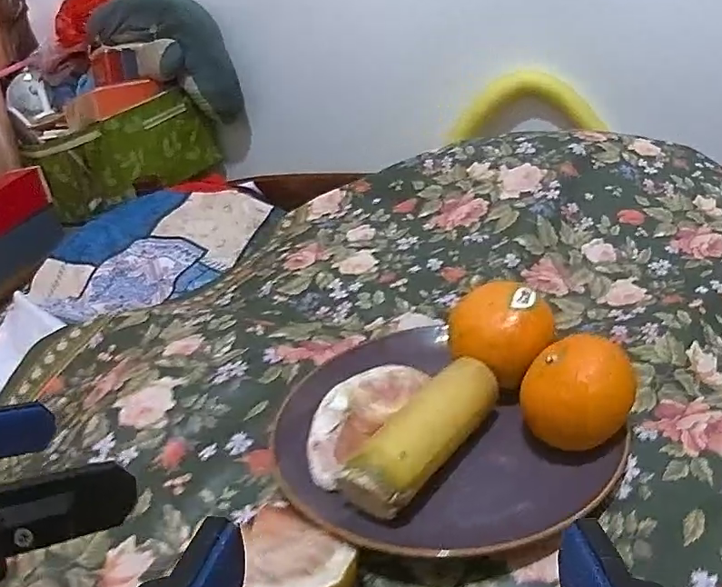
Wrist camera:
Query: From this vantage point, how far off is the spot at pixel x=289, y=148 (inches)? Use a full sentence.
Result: The estimated depth of the spot at pixel x=289, y=148 from the camera is 68.8 in.
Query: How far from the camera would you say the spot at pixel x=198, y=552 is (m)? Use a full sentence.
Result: The range from the camera to the spot at pixel x=198, y=552 is 0.091 m.
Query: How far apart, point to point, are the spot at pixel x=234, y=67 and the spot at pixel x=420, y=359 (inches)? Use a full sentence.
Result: A string stretched from the spot at pixel x=234, y=67 to the spot at pixel x=420, y=359 would measure 61.8 in.
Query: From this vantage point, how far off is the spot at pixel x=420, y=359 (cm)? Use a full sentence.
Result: In camera coordinates, the spot at pixel x=420, y=359 has a depth of 35.8 cm.
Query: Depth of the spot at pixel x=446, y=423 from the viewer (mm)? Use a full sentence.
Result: In this image, the depth of the spot at pixel x=446, y=423 is roughly 271 mm.
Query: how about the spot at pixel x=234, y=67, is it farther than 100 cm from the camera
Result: yes
